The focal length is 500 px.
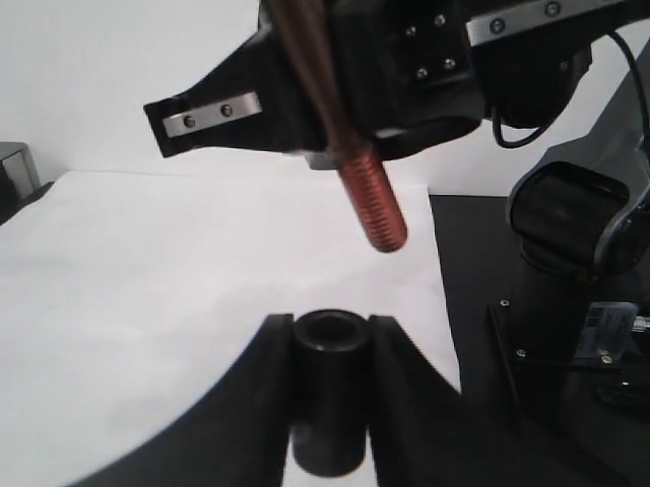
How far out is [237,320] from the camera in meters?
0.50

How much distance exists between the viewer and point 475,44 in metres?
0.16

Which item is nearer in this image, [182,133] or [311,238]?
[182,133]

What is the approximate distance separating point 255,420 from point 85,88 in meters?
0.73

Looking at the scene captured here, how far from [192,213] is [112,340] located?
0.771ft

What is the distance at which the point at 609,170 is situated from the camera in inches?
15.04

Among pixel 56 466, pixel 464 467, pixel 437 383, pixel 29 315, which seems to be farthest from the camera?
pixel 29 315

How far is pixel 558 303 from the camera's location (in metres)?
0.44

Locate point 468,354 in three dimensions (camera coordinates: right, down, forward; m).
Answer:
(0.133, 0.124, 0.470)

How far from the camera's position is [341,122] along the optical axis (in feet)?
0.51

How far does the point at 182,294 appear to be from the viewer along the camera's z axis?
20.97 inches

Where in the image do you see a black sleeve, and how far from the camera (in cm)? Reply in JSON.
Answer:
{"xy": [327, 405], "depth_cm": 10.5}

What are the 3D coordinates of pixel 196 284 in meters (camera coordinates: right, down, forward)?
(-0.141, 0.068, 0.547)

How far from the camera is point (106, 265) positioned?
580 mm

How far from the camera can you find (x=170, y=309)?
0.51 meters

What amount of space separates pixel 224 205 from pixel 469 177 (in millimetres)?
356

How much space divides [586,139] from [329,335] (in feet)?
1.23

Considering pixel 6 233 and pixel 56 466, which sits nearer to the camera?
pixel 56 466
